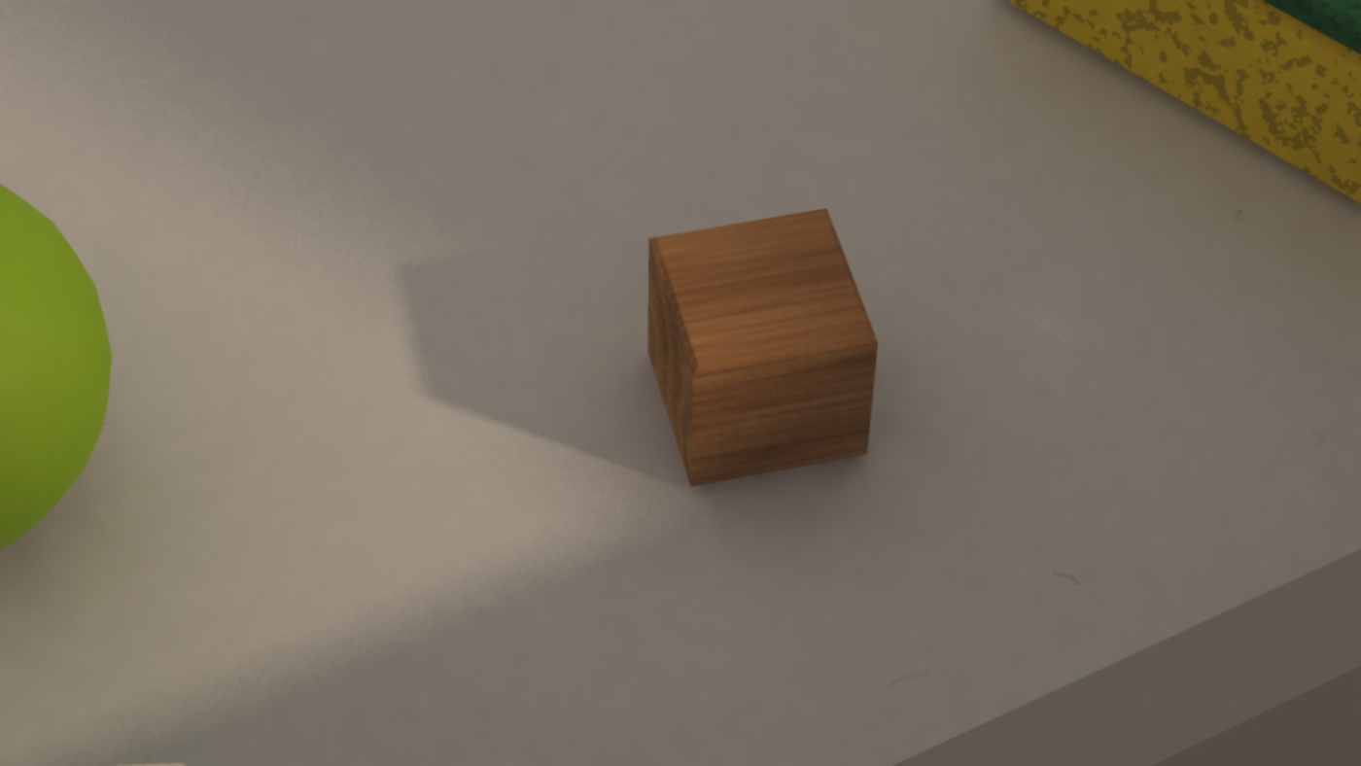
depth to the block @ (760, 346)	0.449 metres
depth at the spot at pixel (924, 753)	0.347 metres
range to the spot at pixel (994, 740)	0.349 metres
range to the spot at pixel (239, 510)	0.463 metres
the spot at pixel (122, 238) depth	0.498 metres
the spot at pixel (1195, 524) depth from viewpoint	0.464 metres
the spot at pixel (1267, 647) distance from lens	0.357 metres
